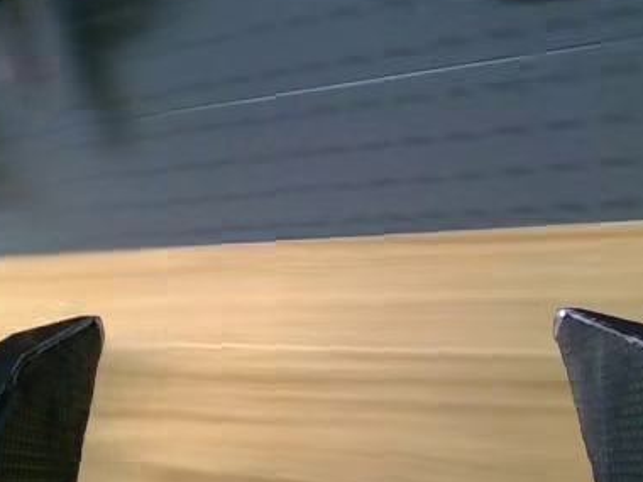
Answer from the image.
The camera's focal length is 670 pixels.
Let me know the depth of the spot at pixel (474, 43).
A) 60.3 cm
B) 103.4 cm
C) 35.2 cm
C)
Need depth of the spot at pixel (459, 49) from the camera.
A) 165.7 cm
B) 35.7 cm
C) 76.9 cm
B)
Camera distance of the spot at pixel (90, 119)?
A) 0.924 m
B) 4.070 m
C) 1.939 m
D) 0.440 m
D)
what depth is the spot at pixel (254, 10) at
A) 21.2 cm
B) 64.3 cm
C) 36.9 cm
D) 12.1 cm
C)
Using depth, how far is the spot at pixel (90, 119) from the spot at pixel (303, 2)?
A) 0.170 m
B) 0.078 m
A)
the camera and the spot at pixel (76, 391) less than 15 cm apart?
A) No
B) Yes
B)
